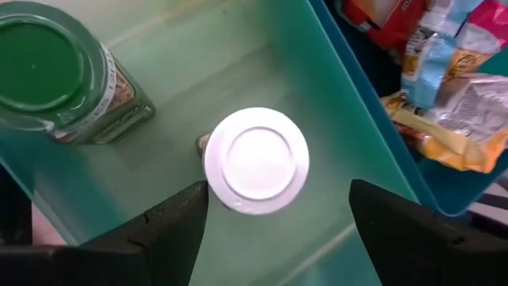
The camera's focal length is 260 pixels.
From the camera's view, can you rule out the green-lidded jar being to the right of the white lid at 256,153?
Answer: Yes.
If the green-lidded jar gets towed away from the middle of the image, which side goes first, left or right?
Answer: Left.
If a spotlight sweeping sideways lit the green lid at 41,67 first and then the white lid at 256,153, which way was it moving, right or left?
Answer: Right.
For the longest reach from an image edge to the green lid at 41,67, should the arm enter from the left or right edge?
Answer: Right.
